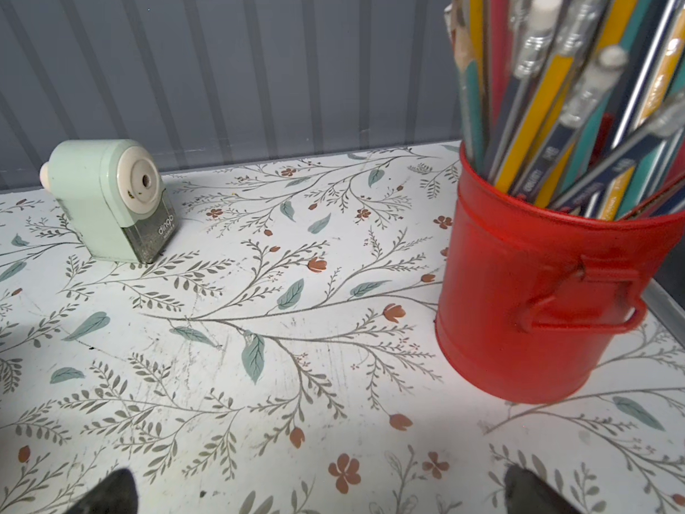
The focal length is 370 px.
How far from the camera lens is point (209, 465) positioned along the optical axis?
19.0cm

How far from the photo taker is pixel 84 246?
0.33m

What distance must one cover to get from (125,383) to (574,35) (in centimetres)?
26.6

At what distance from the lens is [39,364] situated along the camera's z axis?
23.8 centimetres

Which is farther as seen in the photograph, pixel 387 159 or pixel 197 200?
pixel 387 159

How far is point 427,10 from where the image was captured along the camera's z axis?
1.243 feet

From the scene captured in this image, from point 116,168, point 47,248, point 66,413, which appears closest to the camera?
point 66,413

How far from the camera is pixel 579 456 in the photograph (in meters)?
0.19

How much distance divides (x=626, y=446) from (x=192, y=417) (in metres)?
0.23

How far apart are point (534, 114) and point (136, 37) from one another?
392 millimetres

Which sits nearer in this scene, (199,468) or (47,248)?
(199,468)

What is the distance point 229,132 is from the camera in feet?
1.42

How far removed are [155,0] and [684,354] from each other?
484 mm

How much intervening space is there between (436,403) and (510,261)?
0.304ft

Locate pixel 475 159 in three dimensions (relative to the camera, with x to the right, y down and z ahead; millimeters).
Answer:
(56, -38, 165)

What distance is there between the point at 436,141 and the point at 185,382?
0.37 m

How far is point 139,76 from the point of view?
391 millimetres

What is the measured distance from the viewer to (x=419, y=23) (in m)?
0.39

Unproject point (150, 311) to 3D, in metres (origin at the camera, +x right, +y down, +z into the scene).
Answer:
(-0.142, 0.038, 0.269)

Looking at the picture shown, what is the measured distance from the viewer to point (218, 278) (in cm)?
29.3

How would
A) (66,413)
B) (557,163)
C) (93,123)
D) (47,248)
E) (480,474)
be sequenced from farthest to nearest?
(93,123)
(47,248)
(66,413)
(480,474)
(557,163)

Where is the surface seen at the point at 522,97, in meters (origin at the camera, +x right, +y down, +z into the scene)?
(0.058, -0.048, 0.128)

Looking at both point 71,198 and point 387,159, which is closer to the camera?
point 71,198
